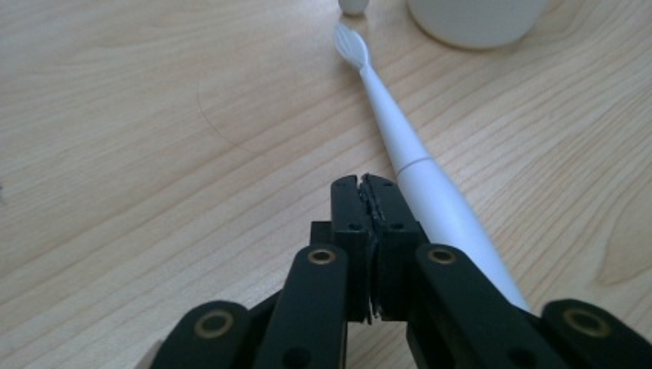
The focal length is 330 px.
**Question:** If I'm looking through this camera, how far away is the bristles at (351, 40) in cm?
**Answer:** Approximately 16.3 cm.

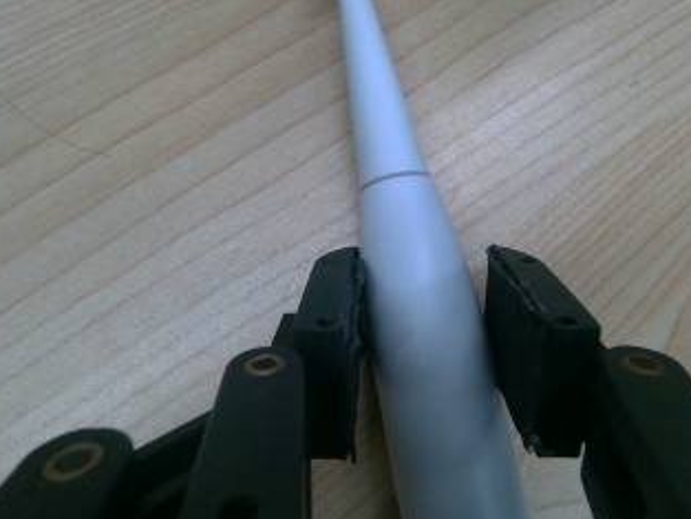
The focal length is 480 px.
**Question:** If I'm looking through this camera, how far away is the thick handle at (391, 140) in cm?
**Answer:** Approximately 9.3 cm.

